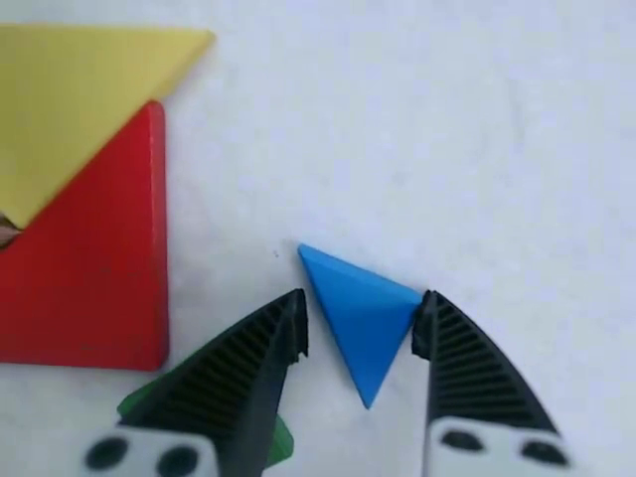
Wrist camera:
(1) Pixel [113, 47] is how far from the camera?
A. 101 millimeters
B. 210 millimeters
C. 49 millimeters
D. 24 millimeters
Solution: A
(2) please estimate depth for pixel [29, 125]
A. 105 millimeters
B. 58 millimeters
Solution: A
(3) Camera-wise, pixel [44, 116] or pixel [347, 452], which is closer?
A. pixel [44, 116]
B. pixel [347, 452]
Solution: A
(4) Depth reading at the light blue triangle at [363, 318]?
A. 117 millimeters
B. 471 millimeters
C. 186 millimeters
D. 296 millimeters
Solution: A
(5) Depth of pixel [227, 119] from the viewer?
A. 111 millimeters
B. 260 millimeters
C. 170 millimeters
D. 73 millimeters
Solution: A
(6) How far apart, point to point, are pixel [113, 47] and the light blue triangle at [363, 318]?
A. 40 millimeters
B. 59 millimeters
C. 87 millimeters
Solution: C
